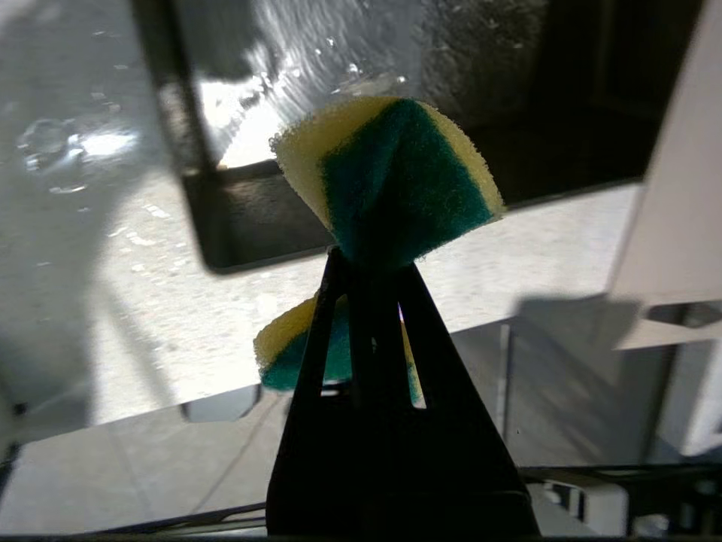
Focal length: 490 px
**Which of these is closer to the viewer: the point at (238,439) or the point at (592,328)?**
the point at (592,328)

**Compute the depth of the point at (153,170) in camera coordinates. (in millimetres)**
296 mm

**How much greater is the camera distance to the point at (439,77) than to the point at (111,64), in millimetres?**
293 mm

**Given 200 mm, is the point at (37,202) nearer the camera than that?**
no

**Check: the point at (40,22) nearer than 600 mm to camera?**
yes

